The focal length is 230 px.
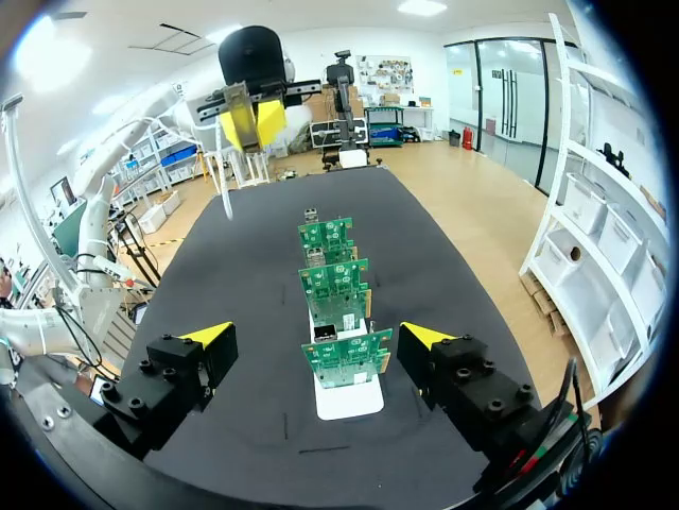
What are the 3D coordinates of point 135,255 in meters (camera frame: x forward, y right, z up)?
(1.236, -1.431, -0.054)

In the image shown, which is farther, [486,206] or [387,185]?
[486,206]

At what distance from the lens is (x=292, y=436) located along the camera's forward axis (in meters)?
0.19

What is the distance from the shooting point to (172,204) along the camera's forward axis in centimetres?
279.9

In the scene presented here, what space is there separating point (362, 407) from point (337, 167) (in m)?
2.72

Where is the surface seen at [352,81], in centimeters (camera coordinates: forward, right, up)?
(188.0, 28.4, 176.4)

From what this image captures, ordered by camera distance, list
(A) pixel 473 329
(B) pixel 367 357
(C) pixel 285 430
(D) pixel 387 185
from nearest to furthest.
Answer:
(B) pixel 367 357
(C) pixel 285 430
(A) pixel 473 329
(D) pixel 387 185

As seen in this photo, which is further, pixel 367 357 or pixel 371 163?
pixel 371 163

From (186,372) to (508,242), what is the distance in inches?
78.29

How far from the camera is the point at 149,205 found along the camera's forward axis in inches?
113.25

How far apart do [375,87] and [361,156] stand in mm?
2094

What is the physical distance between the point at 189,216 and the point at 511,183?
14.057 ft

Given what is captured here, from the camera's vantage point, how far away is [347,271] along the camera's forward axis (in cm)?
21.0

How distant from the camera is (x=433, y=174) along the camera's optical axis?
2.41 metres

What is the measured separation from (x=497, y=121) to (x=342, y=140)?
2938mm

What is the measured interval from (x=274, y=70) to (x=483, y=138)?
4.57 meters

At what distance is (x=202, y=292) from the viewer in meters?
0.41

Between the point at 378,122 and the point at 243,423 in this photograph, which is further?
the point at 378,122

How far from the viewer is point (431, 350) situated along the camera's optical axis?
0.07 metres

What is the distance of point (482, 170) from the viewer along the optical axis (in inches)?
96.19

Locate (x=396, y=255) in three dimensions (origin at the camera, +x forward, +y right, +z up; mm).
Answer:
(413, 134, -14)

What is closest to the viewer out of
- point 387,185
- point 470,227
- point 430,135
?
point 387,185

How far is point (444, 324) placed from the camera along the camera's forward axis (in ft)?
0.93
